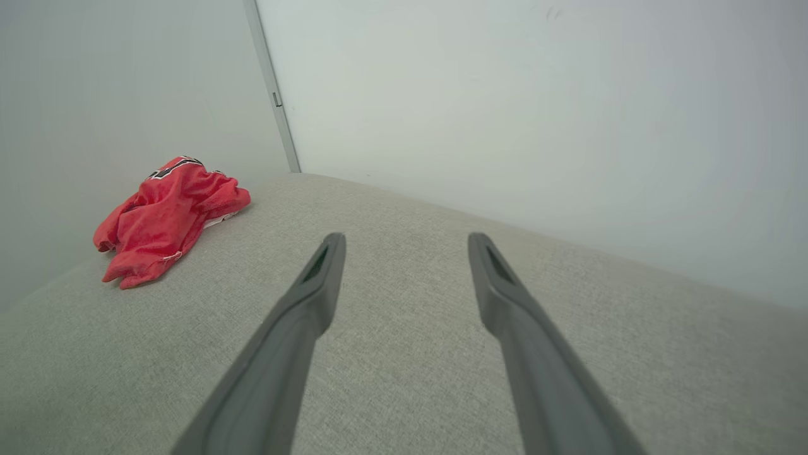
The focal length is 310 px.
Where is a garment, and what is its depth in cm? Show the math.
Pixel: (168, 218)
Edges: (111, 261), (220, 172)
Span in the image = sqrt((220 - 111)^2 + (261 - 172)^2) = 141 px
Real span ≈ 17.6 cm
Depth = focal length * real span / span in the image = 310 * 17.6 / 141 = 38.7 cm
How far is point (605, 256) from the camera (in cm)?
35.9
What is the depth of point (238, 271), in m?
0.348
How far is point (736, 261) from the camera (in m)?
0.399
